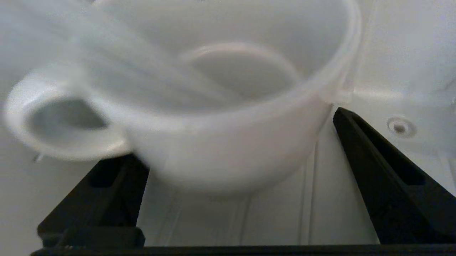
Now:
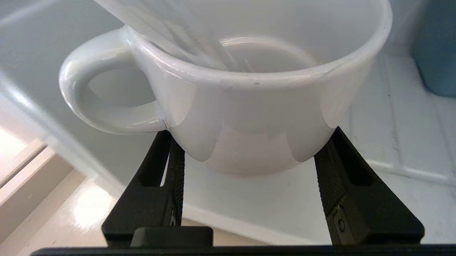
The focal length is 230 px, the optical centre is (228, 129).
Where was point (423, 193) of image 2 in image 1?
out of view
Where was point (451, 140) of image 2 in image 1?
out of view
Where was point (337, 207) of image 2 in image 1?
on the gripper
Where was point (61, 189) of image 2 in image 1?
out of view
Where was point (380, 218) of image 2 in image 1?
on the gripper
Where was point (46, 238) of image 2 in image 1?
out of view
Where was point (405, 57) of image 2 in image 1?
out of view
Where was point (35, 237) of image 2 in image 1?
out of view
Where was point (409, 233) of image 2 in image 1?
on the gripper
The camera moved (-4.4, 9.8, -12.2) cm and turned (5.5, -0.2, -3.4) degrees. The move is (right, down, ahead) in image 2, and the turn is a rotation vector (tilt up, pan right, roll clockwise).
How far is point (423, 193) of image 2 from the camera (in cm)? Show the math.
Same point in image 1: out of view, so can't triangulate
Depth ≈ 14.2 cm
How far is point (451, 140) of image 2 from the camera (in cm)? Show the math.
Same point in image 1: out of view, so can't triangulate
Depth ≈ 16.0 cm
